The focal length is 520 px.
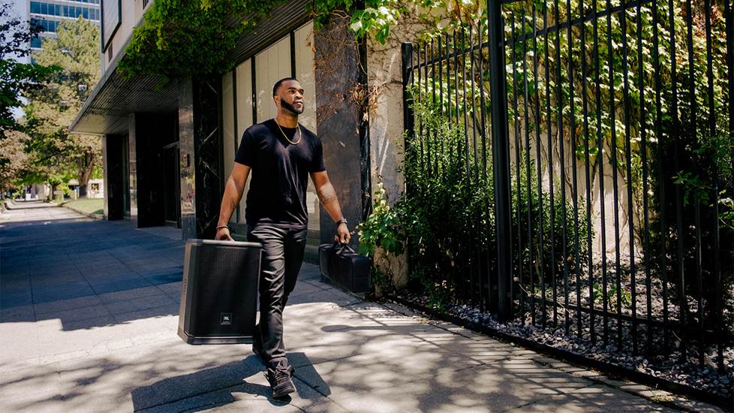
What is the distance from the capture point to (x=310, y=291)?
615 cm

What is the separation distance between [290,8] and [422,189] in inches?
161

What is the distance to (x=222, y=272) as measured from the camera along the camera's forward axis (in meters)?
3.01

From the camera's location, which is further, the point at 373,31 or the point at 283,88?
the point at 373,31

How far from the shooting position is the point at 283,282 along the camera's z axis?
3307mm

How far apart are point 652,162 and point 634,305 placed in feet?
3.37

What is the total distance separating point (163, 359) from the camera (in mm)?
3910

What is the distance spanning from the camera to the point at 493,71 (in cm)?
445

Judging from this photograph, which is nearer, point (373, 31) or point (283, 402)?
point (283, 402)

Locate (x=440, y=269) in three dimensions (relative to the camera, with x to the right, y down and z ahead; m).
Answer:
(0.75, 0.64, 5.34)

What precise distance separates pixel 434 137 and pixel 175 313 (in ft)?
10.5

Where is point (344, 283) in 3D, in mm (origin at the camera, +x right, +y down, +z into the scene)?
(-155, 538, 3639)

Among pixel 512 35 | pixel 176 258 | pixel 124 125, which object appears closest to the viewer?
pixel 512 35

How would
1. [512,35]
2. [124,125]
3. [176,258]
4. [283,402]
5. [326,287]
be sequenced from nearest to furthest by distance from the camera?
[283,402]
[512,35]
[326,287]
[176,258]
[124,125]

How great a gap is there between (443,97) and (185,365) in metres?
3.67

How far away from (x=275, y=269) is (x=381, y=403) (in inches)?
39.9

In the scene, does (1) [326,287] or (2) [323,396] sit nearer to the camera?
(2) [323,396]

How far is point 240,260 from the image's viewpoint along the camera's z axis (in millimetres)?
3049

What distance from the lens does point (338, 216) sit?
3.64 meters

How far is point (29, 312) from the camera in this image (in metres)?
5.61

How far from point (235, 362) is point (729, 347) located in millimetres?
3422

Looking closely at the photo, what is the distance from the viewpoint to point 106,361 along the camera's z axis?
3895 mm

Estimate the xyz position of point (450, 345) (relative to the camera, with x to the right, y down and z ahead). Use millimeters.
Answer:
(655, 1084, 4078)
